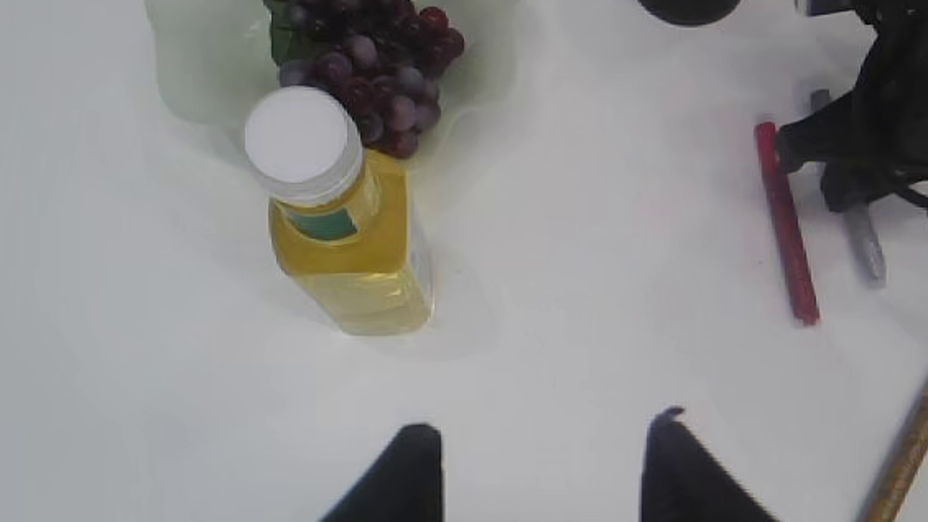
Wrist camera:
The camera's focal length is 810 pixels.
With respect to the gripper tips, the lateral displacement of the yellow bottle is 8 centimetres left.
Seen from the wrist camera, the gold glue pen is offset from the fingertips by 21 centimetres right.
The approach depth from the fingertips to the yellow bottle is about 20 centimetres.
Along where the gripper points, the separation between its tips and the gold glue pen is 28 centimetres.
